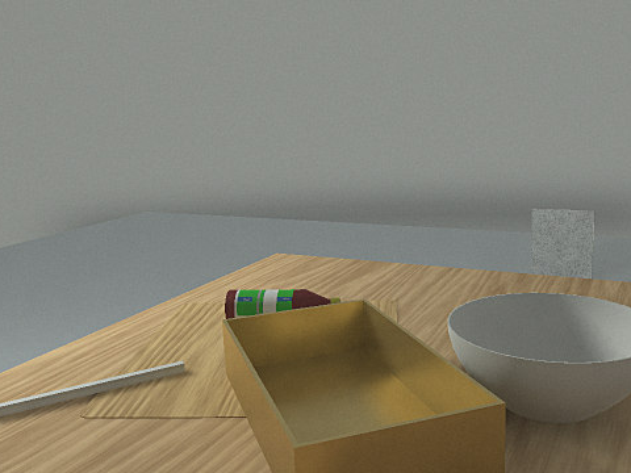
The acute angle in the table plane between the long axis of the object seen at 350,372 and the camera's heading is 17 degrees.
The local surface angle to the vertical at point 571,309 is 14 degrees.
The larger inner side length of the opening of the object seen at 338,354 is 33.5 cm.
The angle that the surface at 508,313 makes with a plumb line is 19 degrees.
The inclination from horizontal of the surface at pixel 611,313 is 79 degrees.
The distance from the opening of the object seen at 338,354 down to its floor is 7.0 cm.
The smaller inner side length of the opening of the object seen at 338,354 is 18.9 cm.
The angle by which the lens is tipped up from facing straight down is 78 degrees.
